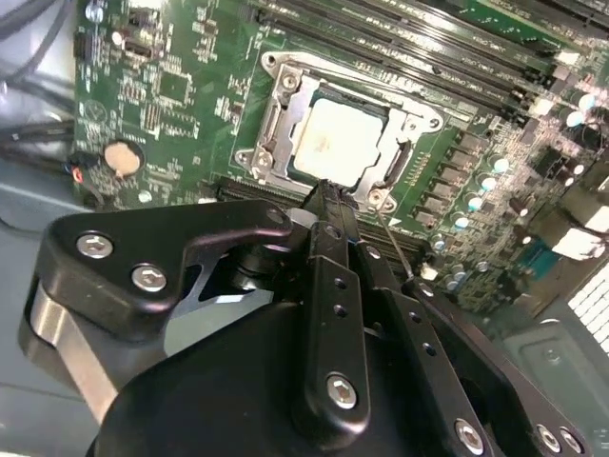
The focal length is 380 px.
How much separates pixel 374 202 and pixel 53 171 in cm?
20.7

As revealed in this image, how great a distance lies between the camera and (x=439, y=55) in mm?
187

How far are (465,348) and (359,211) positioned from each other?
14.5 cm

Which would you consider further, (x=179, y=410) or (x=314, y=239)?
(x=314, y=239)

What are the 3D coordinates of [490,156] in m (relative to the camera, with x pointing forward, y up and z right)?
(0.215, 0.040, 0.108)

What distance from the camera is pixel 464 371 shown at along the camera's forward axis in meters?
0.098

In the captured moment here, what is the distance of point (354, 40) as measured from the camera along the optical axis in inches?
7.23

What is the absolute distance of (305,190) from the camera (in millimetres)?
229

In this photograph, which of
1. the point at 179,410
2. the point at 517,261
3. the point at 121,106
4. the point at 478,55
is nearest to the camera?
the point at 179,410

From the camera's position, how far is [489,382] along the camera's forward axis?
93 millimetres

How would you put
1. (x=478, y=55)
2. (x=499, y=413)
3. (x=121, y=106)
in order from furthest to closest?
(x=121, y=106) > (x=478, y=55) > (x=499, y=413)

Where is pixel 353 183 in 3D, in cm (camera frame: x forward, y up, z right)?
(21.9, 2.5, 2.9)

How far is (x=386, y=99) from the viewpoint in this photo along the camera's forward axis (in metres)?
0.199

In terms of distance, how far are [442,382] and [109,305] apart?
2.52 inches

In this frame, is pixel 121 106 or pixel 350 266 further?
pixel 121 106

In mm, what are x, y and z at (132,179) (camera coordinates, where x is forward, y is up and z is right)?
(231, 29, -104)

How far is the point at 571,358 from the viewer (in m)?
0.204

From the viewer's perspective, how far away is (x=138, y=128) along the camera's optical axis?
213mm

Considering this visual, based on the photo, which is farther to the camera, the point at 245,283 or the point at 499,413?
the point at 245,283

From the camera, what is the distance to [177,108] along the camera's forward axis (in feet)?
0.677

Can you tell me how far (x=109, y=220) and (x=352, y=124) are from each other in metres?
0.150

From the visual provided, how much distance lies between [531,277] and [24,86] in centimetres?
33.9
